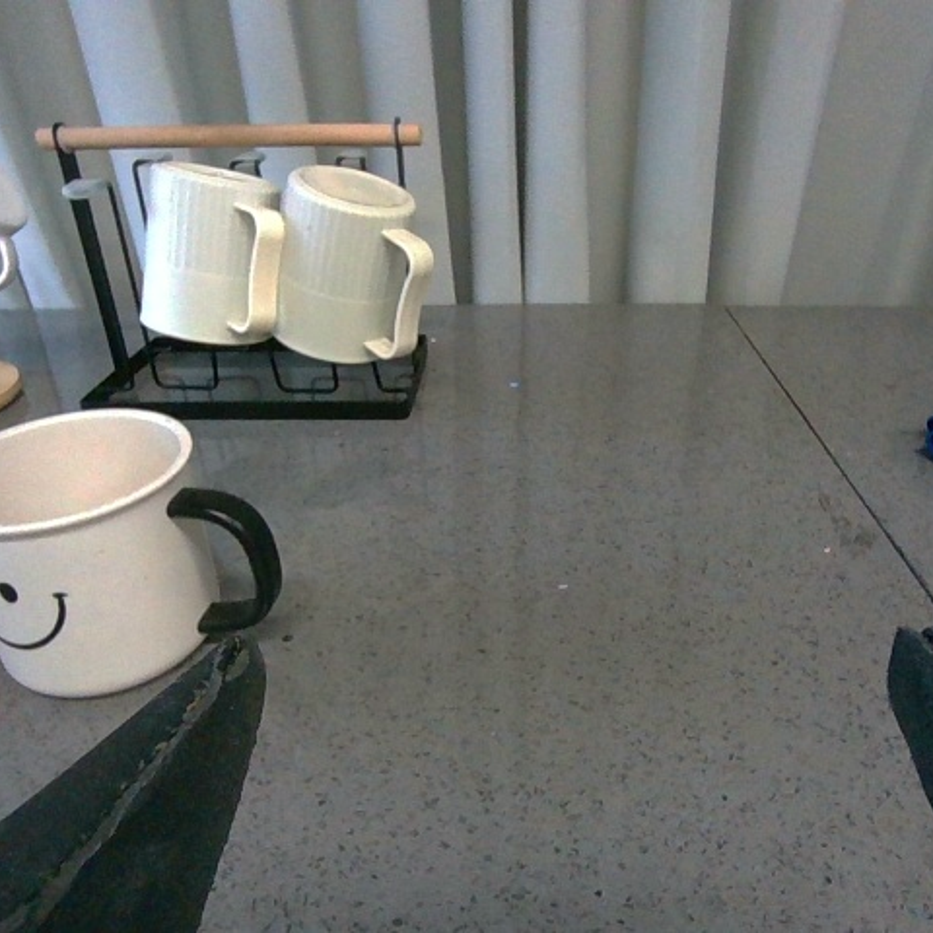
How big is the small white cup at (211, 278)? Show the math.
Actual size ≈ 10.1 cm
Endpoints: (207, 342), (218, 170)
Size in the image = √((218 − 207)² + (342 − 170)²) = 172 px
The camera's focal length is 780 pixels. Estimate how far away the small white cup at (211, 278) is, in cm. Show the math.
Depth = focal length × actual size ÷ size in the image = 780 × 10.1 ÷ 172 = 45.8 cm
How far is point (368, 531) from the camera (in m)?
0.405
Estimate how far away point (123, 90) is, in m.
0.656
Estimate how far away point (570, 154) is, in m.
0.671
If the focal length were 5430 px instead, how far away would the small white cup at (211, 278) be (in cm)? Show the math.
Depth = focal length × actual size ÷ size in the image = 5430 × 10.1 ÷ 172 = 318.9 cm
